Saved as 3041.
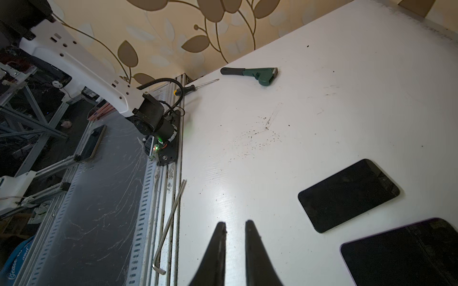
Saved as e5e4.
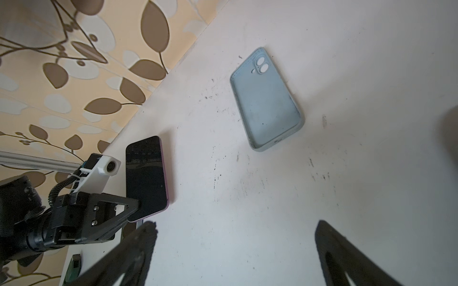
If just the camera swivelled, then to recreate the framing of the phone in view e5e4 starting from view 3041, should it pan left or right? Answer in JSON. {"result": "right"}
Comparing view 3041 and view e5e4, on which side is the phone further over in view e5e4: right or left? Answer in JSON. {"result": "left"}
